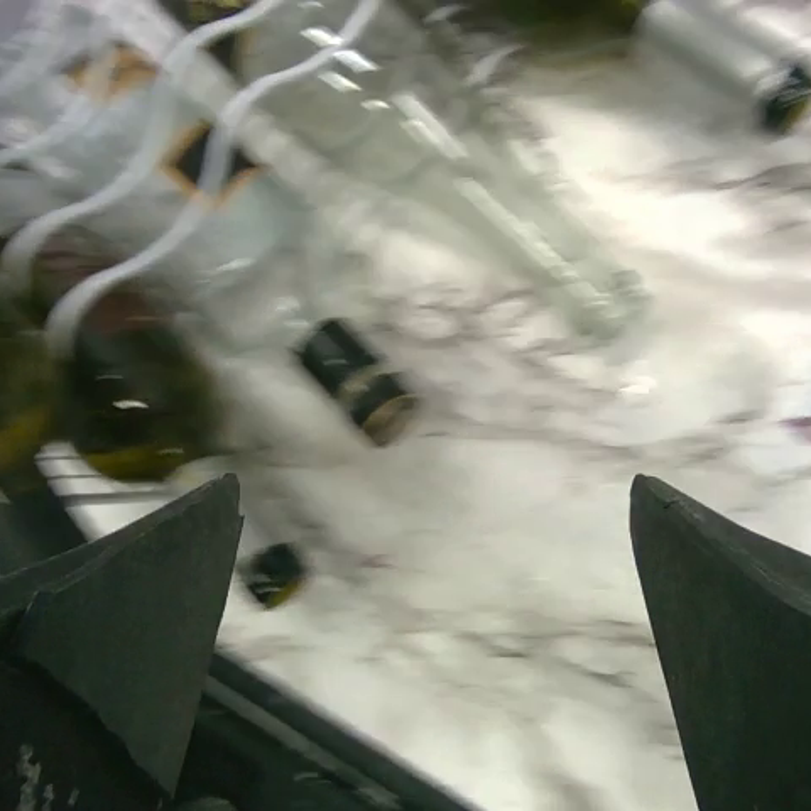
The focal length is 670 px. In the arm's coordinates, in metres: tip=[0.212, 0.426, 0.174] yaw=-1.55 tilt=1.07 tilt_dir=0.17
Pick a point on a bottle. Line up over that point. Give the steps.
Bottle: pixel (387, 110)
Spot straight below the gripper: (541, 513)
Gap right in the picture: about -0.048 m
Gap up in the picture: about 0.165 m
Picture right, in the arm's axes = (cos(yaw), sin(yaw)) = (cos(-1.55), sin(-1.55)) = (0.021, -1.000)
Picture up, in the arm's axes = (-sin(yaw), cos(yaw)) = (1.000, 0.021)
Move = gap right * picture right + gap up * picture up = -0.048 * (0.021, -1.000) + 0.165 * (1.000, 0.021) = (0.164, 0.051) m
Target = tip + move = (0.212, 0.426) + (0.164, 0.051) = (0.376, 0.477) m
Distance to move = sqrt(0.164^2 + 0.051^2) = 0.172 m
Lined up to begin with (within 0.02 m)? 0.172 >= 0.02, so no
